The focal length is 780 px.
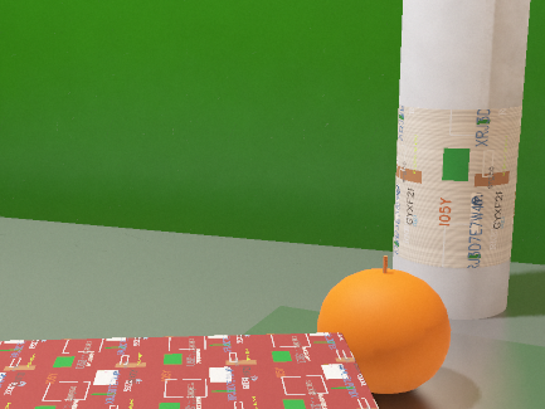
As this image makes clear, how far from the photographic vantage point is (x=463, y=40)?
54.9 centimetres

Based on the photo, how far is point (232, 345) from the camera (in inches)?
14.94

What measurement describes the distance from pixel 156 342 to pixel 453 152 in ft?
0.92

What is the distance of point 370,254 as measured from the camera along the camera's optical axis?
0.76 metres

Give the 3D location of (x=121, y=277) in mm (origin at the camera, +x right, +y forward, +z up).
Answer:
(-135, 687, -65)

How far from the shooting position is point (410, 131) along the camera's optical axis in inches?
22.96

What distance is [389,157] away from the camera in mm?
870

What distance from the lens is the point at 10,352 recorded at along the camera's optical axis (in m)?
0.37

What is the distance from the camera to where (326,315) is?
17.92 inches

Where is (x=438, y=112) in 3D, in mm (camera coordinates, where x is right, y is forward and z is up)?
(117, 564, 65)

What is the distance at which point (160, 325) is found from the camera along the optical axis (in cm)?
57.3

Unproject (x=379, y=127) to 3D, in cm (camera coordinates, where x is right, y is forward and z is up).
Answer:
(11.6, 86.7, 8.3)

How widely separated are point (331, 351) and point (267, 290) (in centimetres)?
28.4

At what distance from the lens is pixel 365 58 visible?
2.810 feet
